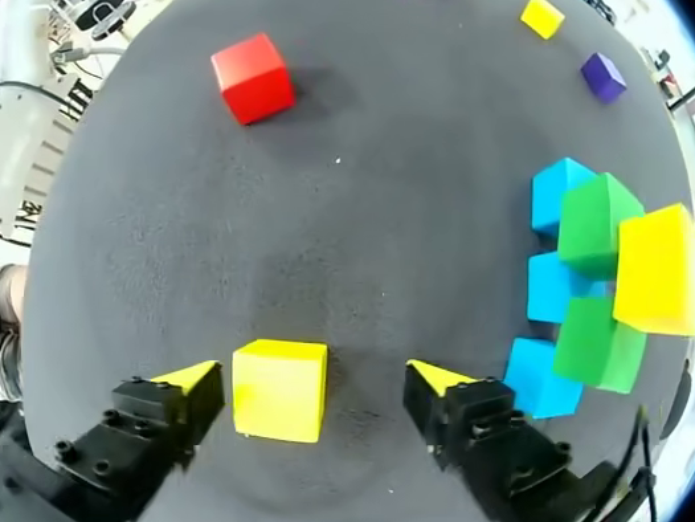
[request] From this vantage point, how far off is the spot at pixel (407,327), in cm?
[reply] about 11.1 cm
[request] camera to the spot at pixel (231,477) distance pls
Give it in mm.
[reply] about 102 mm
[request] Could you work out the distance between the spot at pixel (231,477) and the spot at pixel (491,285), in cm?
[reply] about 15.8 cm
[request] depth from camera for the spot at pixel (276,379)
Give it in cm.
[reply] about 8.0 cm
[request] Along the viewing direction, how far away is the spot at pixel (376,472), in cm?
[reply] about 10.3 cm
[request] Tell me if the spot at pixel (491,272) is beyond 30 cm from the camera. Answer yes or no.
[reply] no
